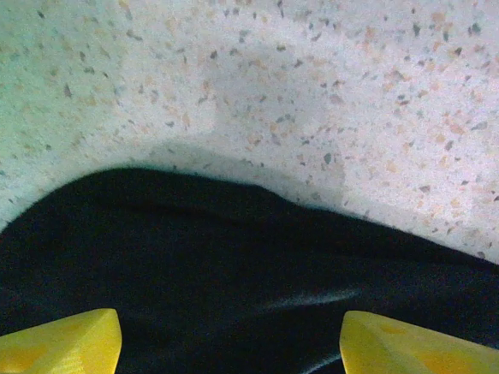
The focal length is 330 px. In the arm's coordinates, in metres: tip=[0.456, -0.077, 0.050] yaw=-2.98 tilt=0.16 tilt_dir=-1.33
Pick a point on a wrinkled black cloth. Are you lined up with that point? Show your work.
Wrinkled black cloth: pixel (231, 282)
Going straight down, the gripper lands at: (231, 262)
Error right in the picture ≈ 0.000 m
Error up in the picture ≈ -0.008 m
Picture right, in the arm's axes = (cos(yaw), sin(yaw)) = (cos(-2.98), sin(-2.98)) = (-0.987, -0.161)
Picture up, in the arm's axes = (-sin(yaw), cos(yaw)) = (0.161, -0.987)
Move = error right × picture right + error up × picture up = 0.000 × (-0.987, -0.161) + (-0.008) × (0.161, -0.987) = (-0.001, 0.008) m
New position = tip + move = (0.456, -0.077) + (-0.001, 0.008) = (0.455, -0.069) m
Distance to move = √((-0.001)² + 0.008²) = 0.008 m
Lined up (within 0.02 m)? 0.008 < 0.02, so yes
